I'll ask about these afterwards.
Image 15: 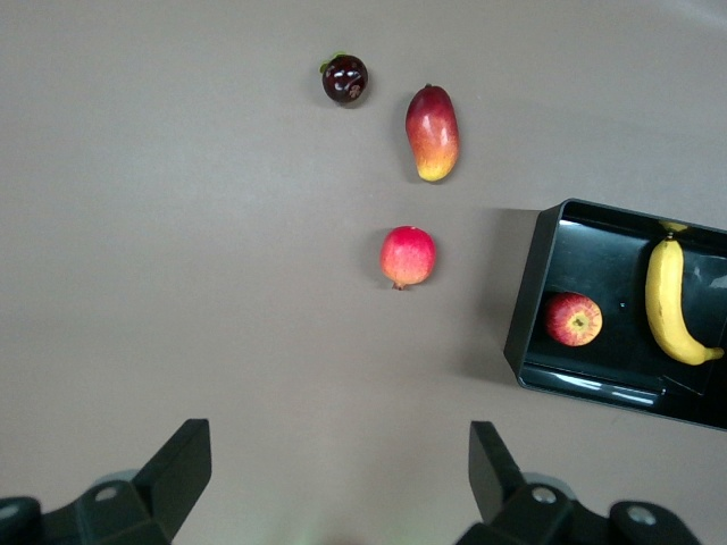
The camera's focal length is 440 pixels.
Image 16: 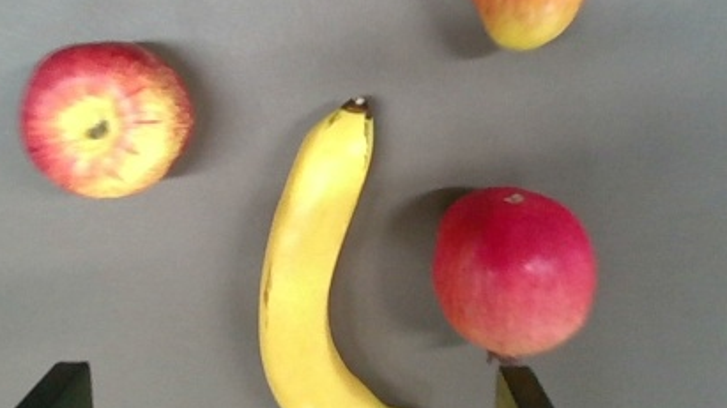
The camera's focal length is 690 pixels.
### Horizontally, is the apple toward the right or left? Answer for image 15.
Right

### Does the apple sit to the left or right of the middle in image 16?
Left

